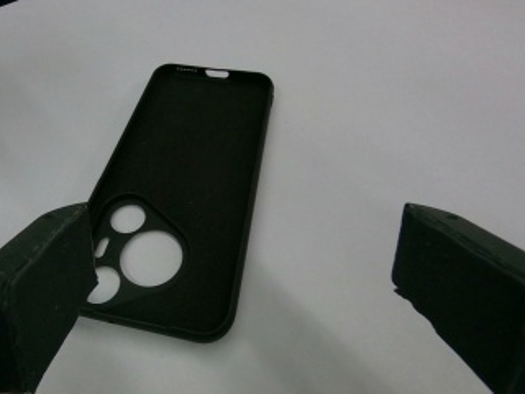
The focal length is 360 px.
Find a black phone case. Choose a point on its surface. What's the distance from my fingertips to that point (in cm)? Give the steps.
Where the fingertips would meet: pixel (238, 217), depth ≈ 11.2 cm
Black phone case: pixel (184, 164), depth ≈ 19.6 cm
Forward = object depth - fingertip depth = 19.6 - 11.2 = 8.4 cm
Right of the fingertips ≈ -2.3 cm
Down from the fingertips ≈ -2.4 cm
Straight-line distance = √(forward² + right² + down²) = √(8.4² + (-2.3)² + (-2.4)²) = 9.0 cm
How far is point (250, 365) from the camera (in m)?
0.138
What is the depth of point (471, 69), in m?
0.234
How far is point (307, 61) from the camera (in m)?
0.246
